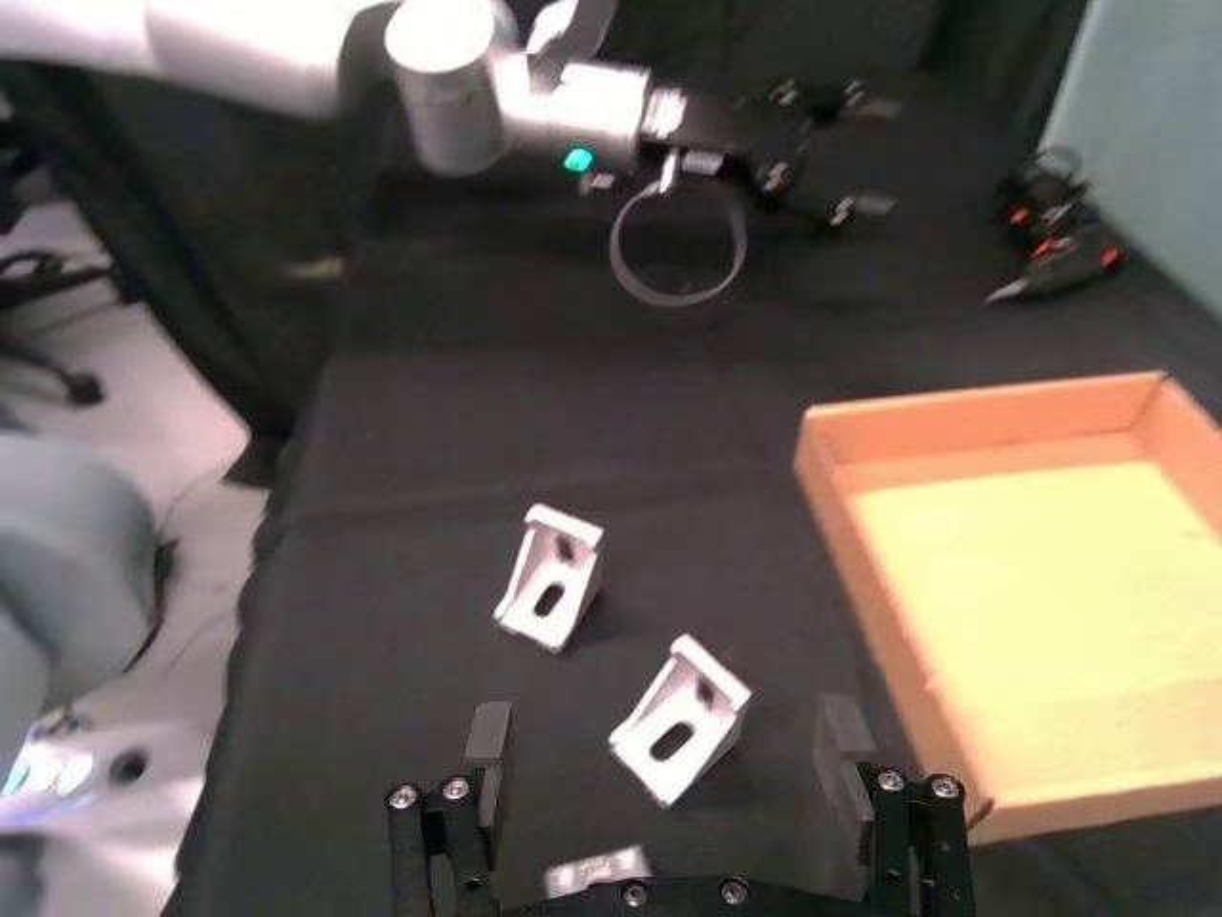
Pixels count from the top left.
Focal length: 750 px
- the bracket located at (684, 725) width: 37 millimeters
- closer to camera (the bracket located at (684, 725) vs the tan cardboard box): The bracket
